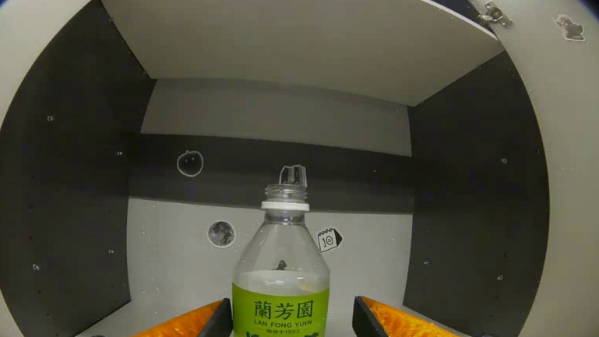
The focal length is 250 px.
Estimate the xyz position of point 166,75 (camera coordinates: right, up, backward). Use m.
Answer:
(-0.212, 0.177, -0.340)

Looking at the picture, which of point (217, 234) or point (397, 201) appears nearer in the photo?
point (217, 234)

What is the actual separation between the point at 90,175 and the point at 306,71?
1.082ft

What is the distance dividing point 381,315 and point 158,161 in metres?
0.352

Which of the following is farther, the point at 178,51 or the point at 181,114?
the point at 181,114

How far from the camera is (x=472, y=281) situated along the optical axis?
9.14 inches

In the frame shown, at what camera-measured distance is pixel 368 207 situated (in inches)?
15.33

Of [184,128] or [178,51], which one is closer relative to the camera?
[178,51]

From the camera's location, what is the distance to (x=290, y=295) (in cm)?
10.5

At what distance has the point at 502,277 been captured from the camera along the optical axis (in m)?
0.184

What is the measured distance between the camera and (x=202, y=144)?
1.146 feet

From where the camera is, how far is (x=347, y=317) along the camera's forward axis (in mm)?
347

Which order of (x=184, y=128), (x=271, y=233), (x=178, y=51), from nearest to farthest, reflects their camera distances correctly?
(x=271, y=233) < (x=178, y=51) < (x=184, y=128)

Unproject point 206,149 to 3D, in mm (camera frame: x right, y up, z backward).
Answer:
(-135, 33, -350)

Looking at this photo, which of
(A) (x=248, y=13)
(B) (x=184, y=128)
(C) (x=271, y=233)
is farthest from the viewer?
(B) (x=184, y=128)

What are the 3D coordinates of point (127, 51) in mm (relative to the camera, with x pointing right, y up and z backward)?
(-223, 183, -237)

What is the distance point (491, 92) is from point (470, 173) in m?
0.129

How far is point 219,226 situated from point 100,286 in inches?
7.92

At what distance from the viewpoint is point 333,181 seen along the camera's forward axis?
0.383 meters

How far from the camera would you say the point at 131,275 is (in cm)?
29.4

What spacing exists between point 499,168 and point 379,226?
0.223m

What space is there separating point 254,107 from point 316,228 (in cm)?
23.0

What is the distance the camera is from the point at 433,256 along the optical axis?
32.7cm
